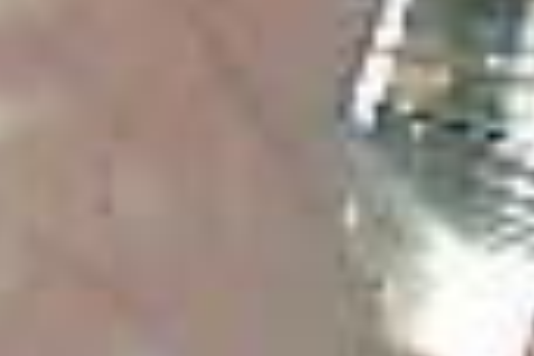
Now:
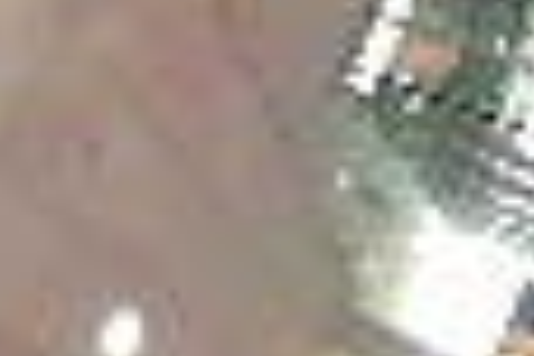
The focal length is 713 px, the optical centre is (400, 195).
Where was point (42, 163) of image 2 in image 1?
[57, 225]
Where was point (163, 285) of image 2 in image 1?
[186, 332]
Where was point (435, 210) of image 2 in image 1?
[446, 232]
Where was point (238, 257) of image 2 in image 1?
[257, 297]
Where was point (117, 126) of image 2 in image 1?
[126, 181]
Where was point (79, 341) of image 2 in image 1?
out of view
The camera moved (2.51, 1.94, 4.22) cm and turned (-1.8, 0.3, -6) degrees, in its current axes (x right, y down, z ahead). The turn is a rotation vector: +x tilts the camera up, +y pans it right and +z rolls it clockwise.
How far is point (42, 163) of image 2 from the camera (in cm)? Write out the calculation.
In image 1: (57, 225)
Lens distortion: too large to triangulate
Estimated depth ≈ 255.2 cm
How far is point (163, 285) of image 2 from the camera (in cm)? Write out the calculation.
In image 1: (186, 332)
Lens distortion: too large to triangulate
Estimated depth ≈ 343.1 cm
